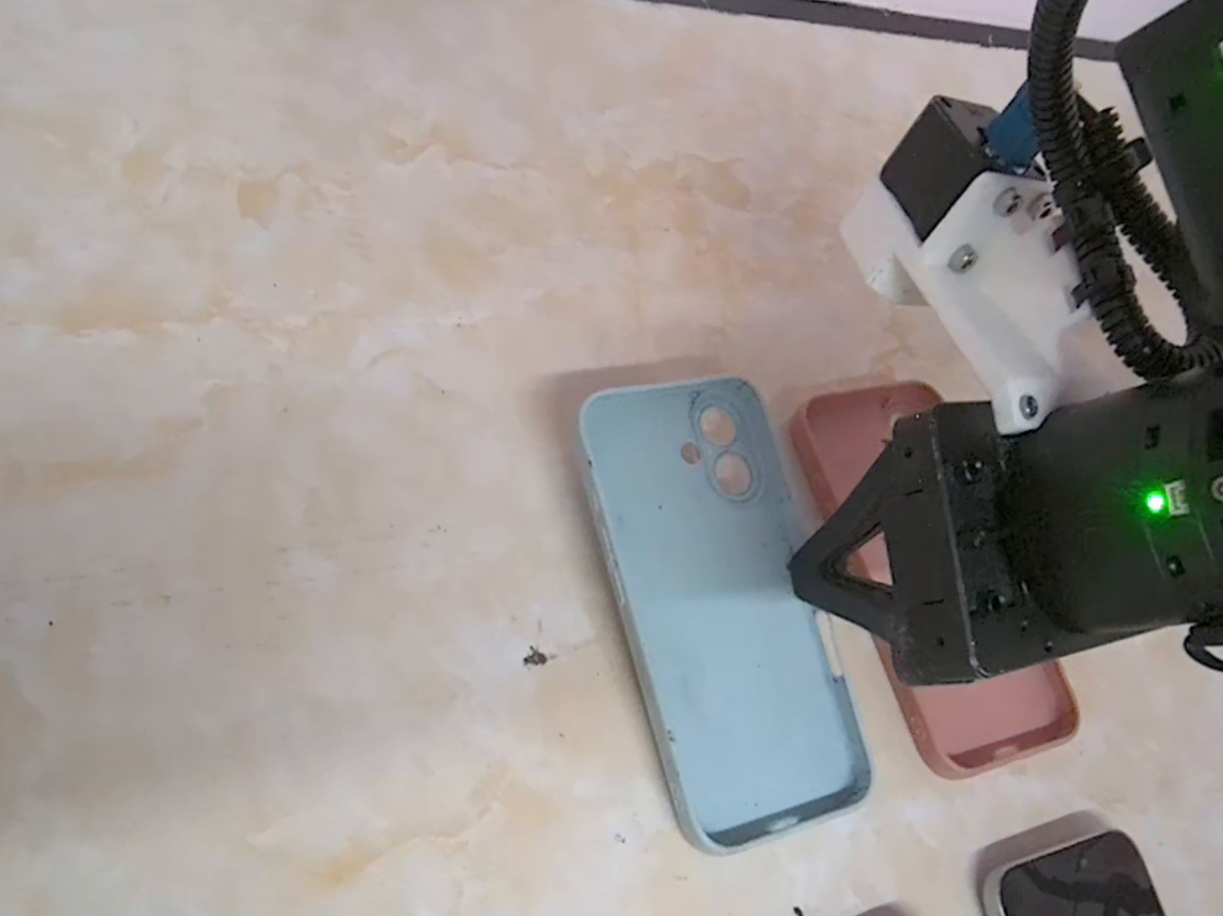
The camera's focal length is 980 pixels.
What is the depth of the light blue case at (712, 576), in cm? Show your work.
Actual size ≈ 15.9 cm
Opposite edges: (659, 385), (784, 830)
Size in pixels = √((784 - 659)² + (830 - 385)²) = 462 px
Distance = focal length × actual size / size in pixels = 980 × 15.9 / 462 = 33.7 cm
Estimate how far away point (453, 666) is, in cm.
30.6
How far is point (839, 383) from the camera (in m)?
0.41
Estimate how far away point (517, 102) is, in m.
0.41
